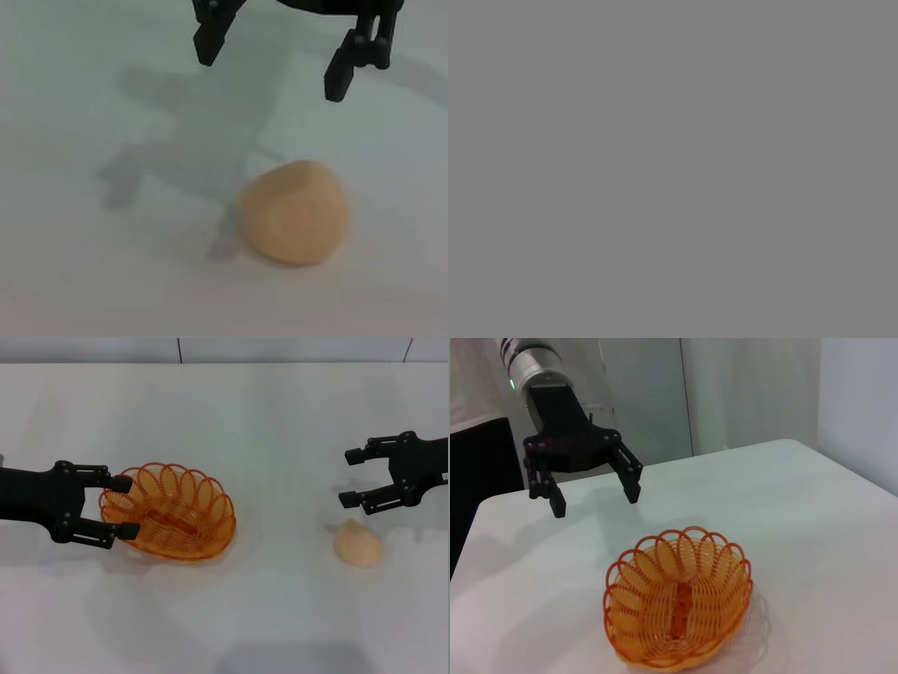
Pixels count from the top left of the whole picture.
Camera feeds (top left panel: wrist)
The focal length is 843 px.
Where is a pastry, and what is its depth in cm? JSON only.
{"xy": [295, 211], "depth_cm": 44.4}
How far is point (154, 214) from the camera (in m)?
0.476
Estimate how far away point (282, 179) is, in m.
0.455
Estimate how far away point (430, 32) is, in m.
0.792
